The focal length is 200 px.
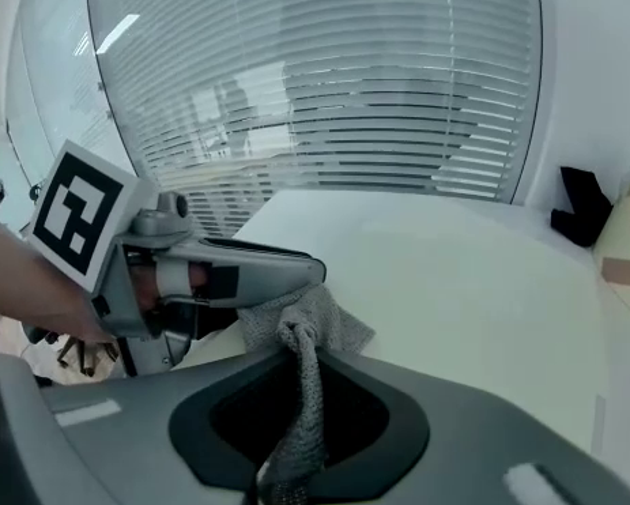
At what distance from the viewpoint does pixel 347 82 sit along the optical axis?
12.16 inches

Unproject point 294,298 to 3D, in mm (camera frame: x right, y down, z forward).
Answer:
(-13, 29, 127)

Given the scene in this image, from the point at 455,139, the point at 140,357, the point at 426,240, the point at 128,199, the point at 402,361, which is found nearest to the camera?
the point at 128,199

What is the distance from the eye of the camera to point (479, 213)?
11.55 inches

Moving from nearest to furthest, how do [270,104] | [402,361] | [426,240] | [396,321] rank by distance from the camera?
[402,361]
[396,321]
[426,240]
[270,104]

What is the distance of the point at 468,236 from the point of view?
9.98 inches

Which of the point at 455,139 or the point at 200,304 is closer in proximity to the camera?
the point at 200,304

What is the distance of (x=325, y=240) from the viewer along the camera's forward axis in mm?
285

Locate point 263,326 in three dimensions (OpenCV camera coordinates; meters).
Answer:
(-0.032, 0.046, 0.121)

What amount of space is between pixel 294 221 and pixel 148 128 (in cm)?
60.3

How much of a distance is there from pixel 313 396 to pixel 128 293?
107 mm

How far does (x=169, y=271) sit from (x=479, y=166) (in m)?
0.50

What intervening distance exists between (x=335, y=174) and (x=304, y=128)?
11.9 cm

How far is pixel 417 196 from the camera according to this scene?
355mm

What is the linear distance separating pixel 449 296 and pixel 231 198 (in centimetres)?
57.5

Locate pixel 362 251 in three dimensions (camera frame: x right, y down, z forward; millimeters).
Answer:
(61, -2, 258)

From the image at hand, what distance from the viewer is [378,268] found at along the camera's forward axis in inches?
9.08

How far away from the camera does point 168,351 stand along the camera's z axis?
0.11 meters

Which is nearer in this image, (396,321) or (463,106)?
(396,321)

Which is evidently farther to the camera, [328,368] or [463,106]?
[463,106]

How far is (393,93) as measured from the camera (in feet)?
0.98

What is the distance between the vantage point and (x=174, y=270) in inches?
4.02

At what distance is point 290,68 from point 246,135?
0.18 meters
